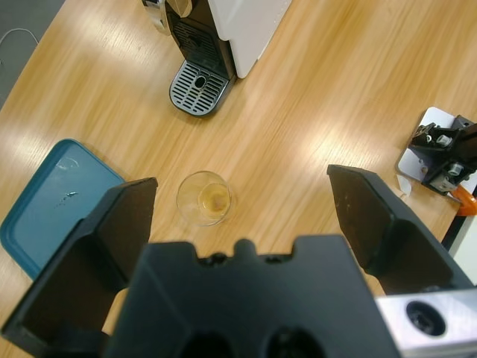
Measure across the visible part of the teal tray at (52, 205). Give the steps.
Real size ~ 24.0 cm
Opposite edges: (7, 252), (95, 157)
Size in the image = sqrt((95 - 7)**2 + (252 - 157)**2) = 129 px
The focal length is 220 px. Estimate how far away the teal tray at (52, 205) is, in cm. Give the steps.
Distance from the camera = focal length * real size / size in the image = 220 * 24.0 / 129 = 40.9 cm
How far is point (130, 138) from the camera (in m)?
0.387
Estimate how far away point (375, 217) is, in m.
0.081
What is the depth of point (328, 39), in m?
0.360
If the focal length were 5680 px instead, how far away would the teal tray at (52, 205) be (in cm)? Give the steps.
Distance from the camera = focal length * real size / size in the image = 5680 * 24.0 / 129 = 1056.7 cm
